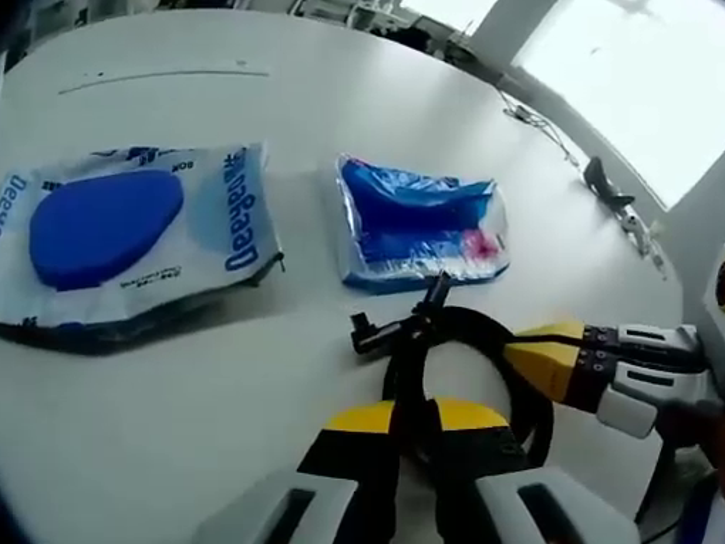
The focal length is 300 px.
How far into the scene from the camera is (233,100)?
0.766 ft

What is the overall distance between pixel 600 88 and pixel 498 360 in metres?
2.358

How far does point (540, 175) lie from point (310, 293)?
1.572ft

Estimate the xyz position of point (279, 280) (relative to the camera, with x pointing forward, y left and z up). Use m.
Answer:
(0.148, 0.042, -0.004)

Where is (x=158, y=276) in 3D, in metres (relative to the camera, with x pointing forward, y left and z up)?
(0.110, 0.090, -0.002)

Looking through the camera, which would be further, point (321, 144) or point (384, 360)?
point (321, 144)

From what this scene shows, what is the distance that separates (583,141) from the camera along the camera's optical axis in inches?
59.46

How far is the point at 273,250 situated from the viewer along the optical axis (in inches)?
4.82

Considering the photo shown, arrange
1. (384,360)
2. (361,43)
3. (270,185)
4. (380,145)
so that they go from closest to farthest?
1. (384,360)
2. (270,185)
3. (380,145)
4. (361,43)

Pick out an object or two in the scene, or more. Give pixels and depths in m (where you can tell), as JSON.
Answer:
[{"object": "coiled black cable", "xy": [455, 364]}, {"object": "white counter", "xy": [178, 392], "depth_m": 0.099}, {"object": "larger wet-wipe pack", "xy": [121, 239]}]

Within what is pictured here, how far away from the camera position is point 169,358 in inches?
4.14

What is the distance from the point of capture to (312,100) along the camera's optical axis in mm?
281

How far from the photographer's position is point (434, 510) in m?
0.101

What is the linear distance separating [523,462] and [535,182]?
0.449 metres

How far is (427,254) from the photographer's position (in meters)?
0.187

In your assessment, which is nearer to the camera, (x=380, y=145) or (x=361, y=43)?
(x=380, y=145)

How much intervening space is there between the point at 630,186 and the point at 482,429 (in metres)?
2.101

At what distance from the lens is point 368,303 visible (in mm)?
159
